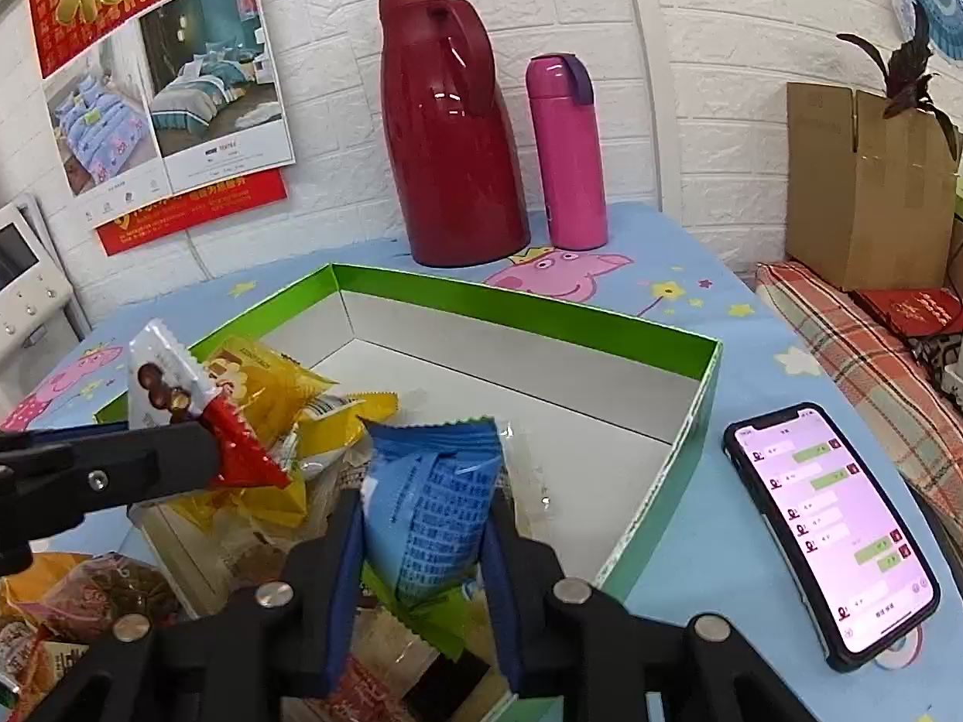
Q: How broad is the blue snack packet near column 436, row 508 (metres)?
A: 0.029 m
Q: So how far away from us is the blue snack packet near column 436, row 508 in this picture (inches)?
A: 4.0 in
